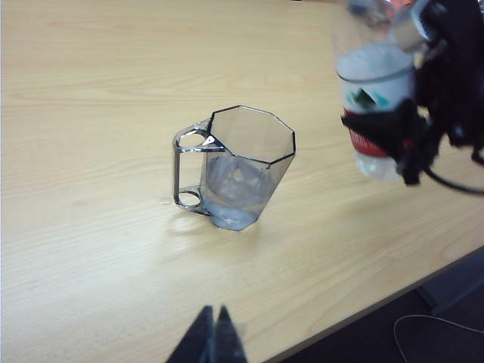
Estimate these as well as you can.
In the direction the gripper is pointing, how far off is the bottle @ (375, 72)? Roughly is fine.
23 cm

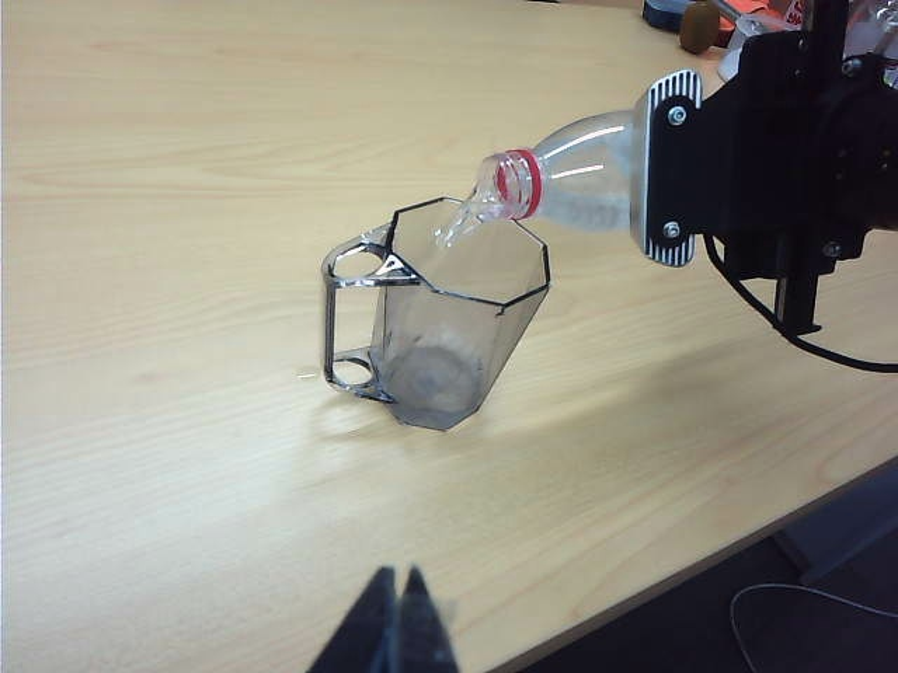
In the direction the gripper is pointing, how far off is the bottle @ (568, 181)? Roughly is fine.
23 cm

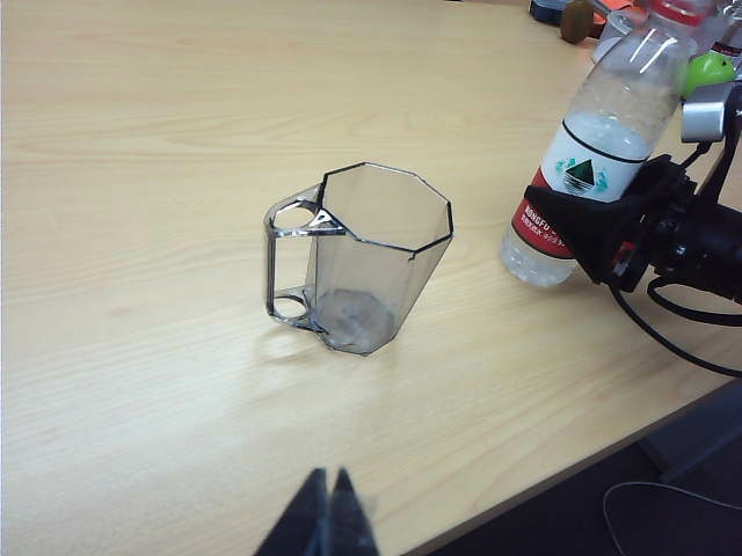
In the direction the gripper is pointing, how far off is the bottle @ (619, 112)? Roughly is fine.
29 cm

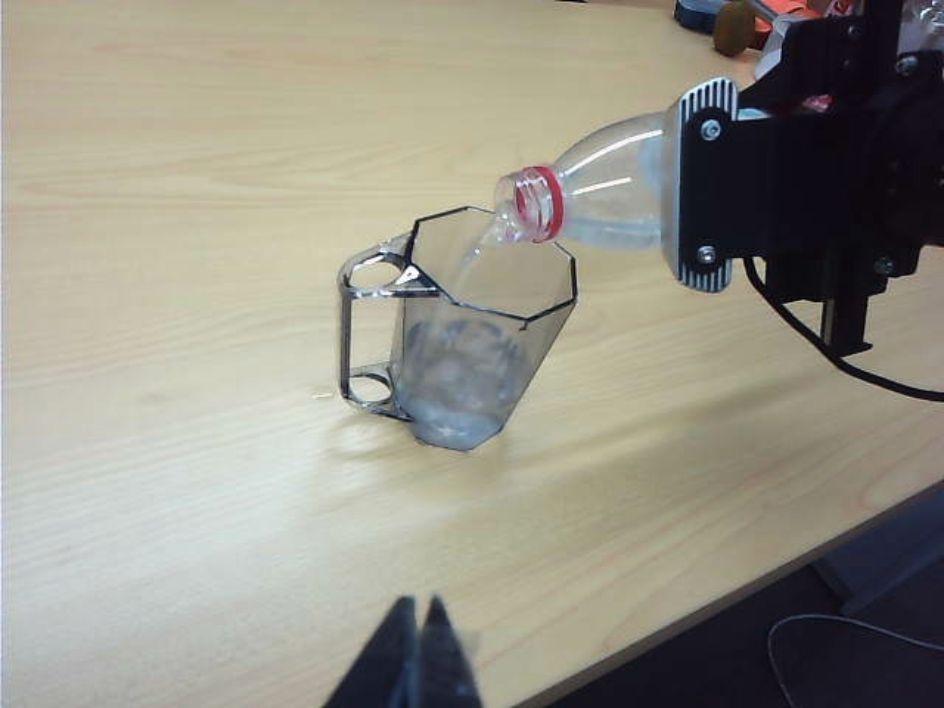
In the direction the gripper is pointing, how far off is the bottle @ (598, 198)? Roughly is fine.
22 cm

